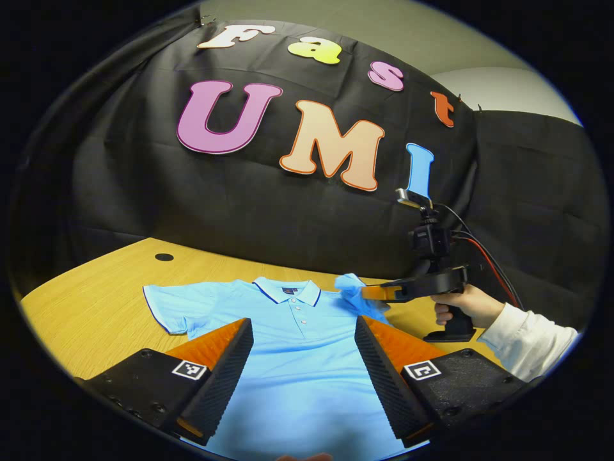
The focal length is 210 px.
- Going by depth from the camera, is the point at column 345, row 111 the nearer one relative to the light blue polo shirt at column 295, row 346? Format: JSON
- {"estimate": false}
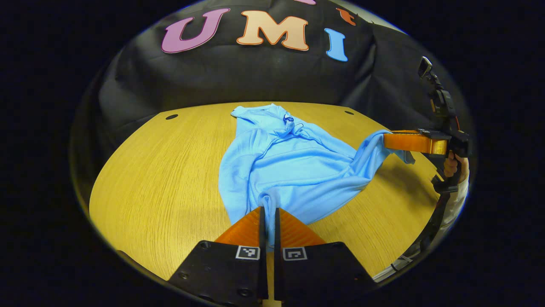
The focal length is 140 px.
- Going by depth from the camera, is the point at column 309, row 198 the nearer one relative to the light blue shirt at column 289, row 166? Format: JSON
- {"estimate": true}
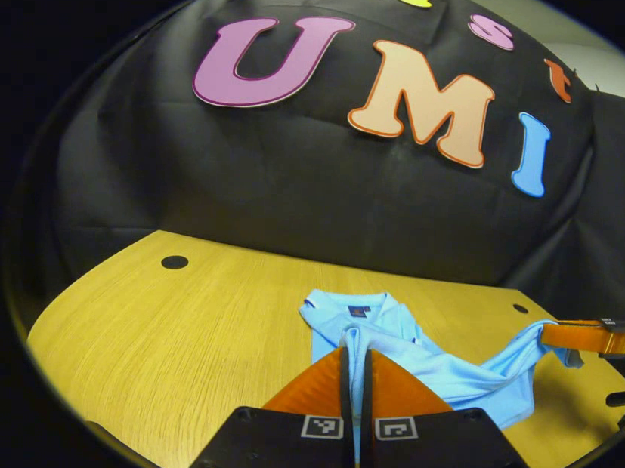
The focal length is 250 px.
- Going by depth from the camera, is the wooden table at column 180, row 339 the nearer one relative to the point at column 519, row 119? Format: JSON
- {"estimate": true}
